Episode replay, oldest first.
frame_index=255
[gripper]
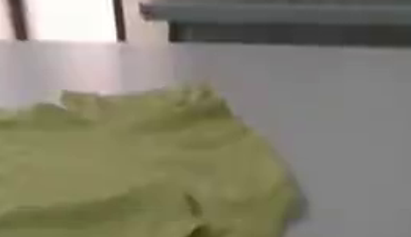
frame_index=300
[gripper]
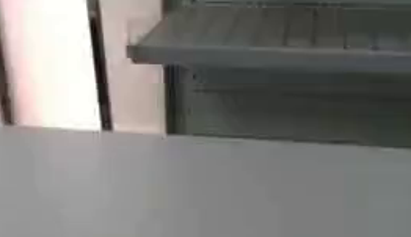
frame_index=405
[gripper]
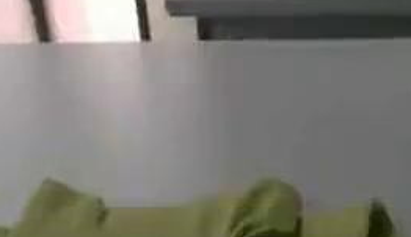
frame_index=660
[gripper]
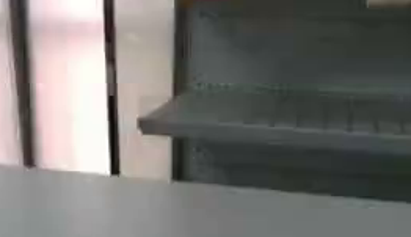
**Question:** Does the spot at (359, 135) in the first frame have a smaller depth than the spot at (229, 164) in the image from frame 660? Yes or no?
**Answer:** Yes

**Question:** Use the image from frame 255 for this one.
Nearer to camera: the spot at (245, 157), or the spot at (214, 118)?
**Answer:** The spot at (245, 157)

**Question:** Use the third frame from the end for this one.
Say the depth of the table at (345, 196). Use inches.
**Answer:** 15 inches

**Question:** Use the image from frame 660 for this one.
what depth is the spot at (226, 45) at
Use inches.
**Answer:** 59 inches

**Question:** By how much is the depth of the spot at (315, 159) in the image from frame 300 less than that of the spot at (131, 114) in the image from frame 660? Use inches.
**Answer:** 57 inches

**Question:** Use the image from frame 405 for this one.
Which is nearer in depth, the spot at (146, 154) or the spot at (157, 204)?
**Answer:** The spot at (157, 204)

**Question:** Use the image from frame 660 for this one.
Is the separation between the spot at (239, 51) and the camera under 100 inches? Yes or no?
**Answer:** Yes

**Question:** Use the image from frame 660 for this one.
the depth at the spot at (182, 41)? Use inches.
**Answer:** 60 inches

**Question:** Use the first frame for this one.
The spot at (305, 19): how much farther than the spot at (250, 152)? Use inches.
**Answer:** 32 inches

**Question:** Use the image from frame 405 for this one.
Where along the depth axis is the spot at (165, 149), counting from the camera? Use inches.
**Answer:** 14 inches

